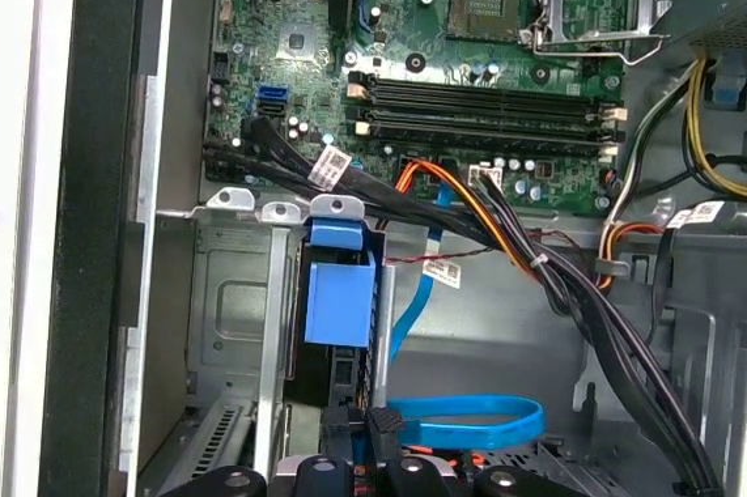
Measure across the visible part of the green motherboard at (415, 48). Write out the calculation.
Real span ≈ 24.6 cm
Endpoints: (215, 32), (622, 66)
Span in the image = √((622 − 215)² + (66 − 32)²) = 408 px
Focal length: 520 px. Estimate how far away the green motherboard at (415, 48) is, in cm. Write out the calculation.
Depth = focal length × real span ÷ span in the image = 520 × 24.6 ÷ 408 = 31.4 cm
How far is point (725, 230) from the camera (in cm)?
22.6
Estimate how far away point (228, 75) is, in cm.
30.5
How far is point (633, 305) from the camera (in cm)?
26.7
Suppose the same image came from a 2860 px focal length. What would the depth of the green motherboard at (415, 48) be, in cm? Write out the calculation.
Depth = focal length × real span ÷ span in the image = 2860 × 24.6 ÷ 408 = 172.4 cm
